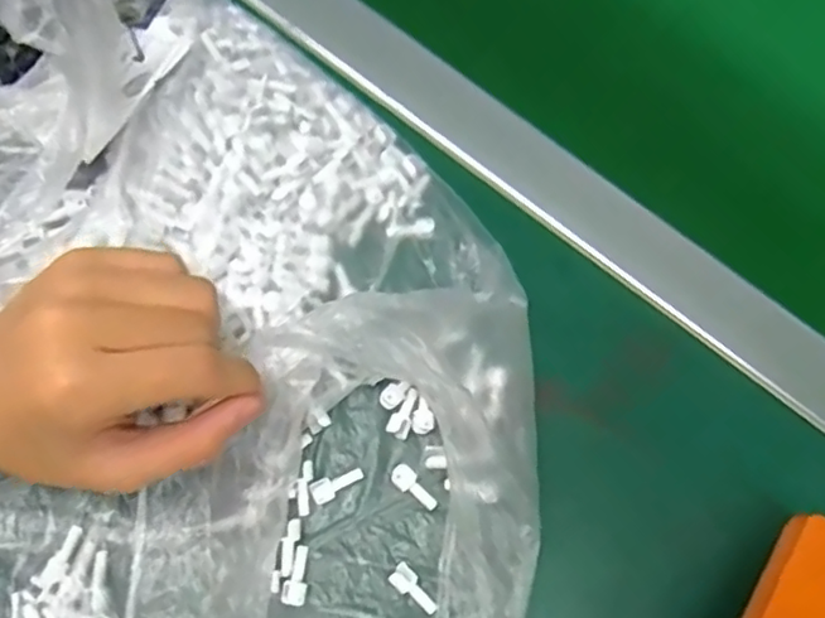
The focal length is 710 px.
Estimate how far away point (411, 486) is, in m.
0.312
